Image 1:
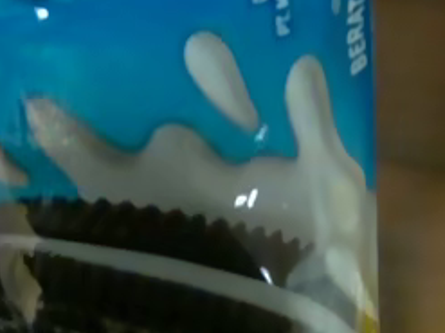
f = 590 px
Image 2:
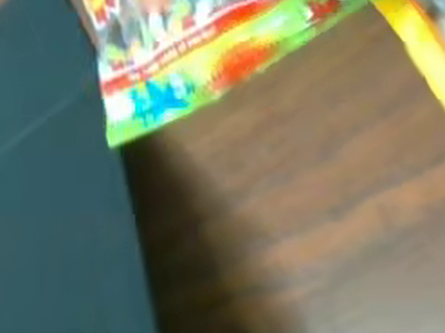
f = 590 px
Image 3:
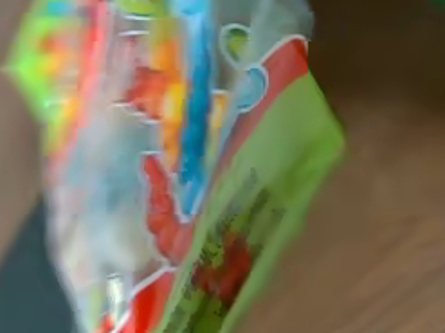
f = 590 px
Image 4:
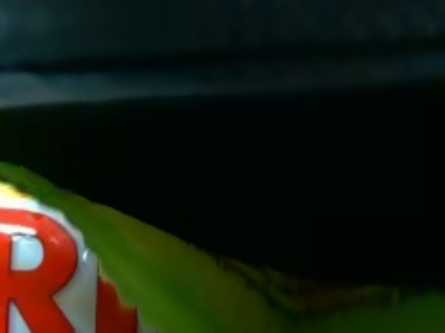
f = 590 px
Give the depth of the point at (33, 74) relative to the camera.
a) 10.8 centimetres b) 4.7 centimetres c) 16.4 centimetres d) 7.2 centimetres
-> d
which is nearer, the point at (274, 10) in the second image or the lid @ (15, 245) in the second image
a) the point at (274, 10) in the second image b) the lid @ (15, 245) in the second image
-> a
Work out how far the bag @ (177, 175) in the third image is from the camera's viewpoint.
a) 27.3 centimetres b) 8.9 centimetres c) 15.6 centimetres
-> c
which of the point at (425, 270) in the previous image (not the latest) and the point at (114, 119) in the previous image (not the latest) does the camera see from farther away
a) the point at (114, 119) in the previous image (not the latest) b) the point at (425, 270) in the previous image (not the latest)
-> a
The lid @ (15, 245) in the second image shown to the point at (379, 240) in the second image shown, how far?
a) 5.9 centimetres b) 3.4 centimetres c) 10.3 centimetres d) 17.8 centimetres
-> d
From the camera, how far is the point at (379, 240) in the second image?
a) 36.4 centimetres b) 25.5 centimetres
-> b
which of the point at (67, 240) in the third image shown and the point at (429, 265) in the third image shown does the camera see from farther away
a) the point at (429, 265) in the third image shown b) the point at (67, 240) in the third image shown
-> b
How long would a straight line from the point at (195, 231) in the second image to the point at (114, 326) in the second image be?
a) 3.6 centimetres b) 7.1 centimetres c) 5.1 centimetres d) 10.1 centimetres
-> b
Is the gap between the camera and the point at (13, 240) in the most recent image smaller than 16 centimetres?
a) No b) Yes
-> b
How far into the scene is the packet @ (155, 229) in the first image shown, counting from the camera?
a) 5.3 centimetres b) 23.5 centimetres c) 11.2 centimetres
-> a
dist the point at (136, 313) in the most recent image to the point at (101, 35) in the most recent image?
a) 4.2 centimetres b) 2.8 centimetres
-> a
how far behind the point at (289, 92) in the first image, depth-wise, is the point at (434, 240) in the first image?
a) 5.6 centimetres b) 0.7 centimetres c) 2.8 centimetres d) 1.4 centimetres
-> a
